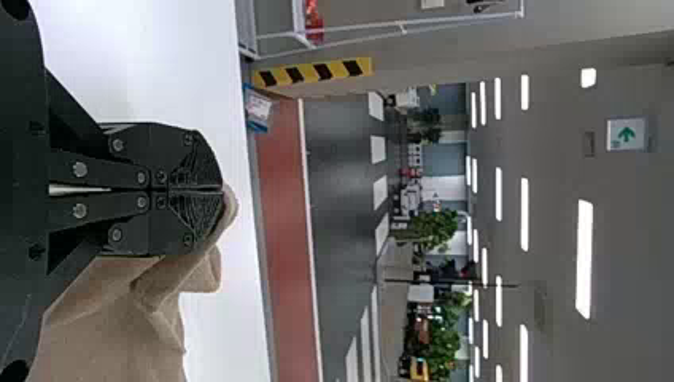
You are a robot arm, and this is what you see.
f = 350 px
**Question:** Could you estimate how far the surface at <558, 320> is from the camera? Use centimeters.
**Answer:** 443.7 centimeters

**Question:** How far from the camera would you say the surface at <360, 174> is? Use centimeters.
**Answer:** 559.1 centimeters

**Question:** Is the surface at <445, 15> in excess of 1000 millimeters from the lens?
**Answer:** Yes

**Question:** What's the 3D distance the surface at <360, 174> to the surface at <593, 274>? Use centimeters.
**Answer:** 328.2 centimeters

